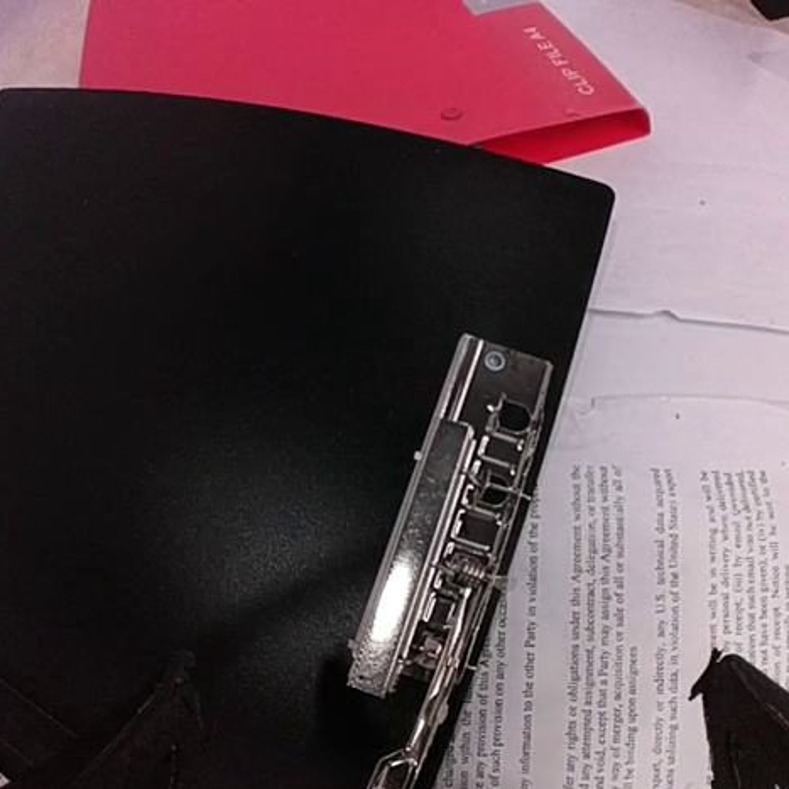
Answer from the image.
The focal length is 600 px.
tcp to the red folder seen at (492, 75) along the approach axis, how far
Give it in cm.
19.5 cm.
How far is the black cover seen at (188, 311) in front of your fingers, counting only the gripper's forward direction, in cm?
11.8 cm.
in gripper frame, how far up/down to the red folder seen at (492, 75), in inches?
Up: 4.5 in.
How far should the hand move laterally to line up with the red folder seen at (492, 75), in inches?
Right: 0.8 in.
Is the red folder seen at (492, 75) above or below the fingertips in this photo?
Above.
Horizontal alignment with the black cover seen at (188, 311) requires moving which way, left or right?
Left.
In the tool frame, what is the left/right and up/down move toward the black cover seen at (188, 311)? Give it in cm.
Left: 8.5 cm / up: 3.4 cm.
